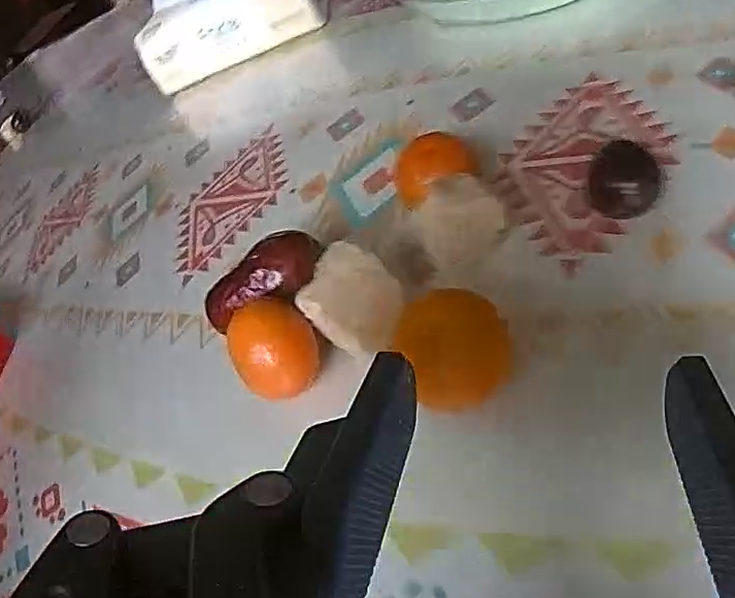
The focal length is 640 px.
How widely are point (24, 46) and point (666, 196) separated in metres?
3.648

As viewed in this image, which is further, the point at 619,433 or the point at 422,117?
the point at 422,117

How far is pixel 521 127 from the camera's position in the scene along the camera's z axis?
24.7cm

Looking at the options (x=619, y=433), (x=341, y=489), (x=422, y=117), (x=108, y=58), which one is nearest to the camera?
(x=341, y=489)

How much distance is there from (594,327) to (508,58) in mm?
160

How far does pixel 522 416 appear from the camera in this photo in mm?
175

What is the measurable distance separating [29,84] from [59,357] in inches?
25.92

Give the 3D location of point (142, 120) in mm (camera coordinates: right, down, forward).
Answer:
(-176, -126, 448)

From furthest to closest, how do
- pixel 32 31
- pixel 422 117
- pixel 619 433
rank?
pixel 32 31, pixel 422 117, pixel 619 433

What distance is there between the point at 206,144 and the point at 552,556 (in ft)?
1.000

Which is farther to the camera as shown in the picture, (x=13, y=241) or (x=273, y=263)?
(x=13, y=241)

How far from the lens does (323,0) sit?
399mm

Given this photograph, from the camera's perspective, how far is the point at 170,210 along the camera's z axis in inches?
13.44

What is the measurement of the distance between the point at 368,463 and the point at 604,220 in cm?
14.1

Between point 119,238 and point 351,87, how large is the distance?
161 mm

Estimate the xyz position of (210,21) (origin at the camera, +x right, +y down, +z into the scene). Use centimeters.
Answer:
(-11.4, -17.9, 39.0)

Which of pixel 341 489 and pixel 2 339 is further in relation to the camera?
pixel 2 339

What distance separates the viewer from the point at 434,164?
0.712 ft

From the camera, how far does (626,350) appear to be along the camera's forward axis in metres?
0.170

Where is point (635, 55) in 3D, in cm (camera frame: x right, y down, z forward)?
(11.3, -10.5, 24.1)

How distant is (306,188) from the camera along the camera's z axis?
0.291 metres

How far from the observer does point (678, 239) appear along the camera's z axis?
0.594 feet

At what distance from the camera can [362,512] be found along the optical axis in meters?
0.089
